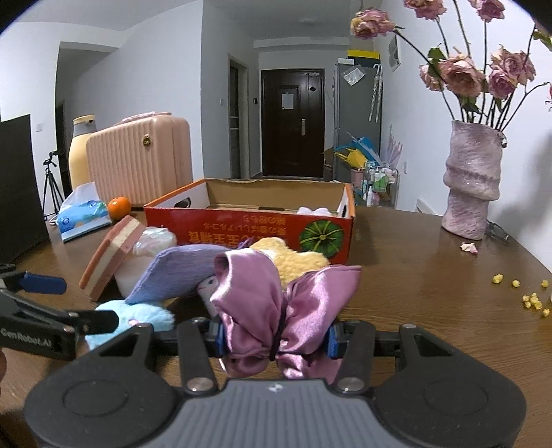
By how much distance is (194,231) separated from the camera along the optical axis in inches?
14.87

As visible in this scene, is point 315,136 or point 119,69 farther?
point 315,136

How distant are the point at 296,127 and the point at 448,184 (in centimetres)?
451.8

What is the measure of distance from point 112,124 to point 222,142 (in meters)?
1.66

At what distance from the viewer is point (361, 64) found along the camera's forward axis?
2324 millimetres

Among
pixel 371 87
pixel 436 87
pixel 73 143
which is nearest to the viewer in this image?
pixel 436 87

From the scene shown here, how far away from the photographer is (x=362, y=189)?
2.22 m

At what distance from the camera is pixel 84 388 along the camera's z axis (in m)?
0.04

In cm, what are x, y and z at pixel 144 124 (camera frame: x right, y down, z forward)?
(-31.3, -29.4, 49.7)

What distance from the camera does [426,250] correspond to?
390mm

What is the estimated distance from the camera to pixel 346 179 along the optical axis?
288.9 cm

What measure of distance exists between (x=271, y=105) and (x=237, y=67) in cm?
114.6

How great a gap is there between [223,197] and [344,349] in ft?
1.78

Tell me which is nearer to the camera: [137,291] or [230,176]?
[137,291]

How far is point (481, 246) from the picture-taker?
399 mm

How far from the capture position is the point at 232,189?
22.70 inches

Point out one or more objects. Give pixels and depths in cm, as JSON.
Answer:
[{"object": "wooden table", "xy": [431, 276], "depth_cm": 31.8}, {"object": "pink satin bow", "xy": [283, 303], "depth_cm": 12.0}]

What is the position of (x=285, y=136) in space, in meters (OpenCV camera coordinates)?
(0.156, -2.133, 4.545)
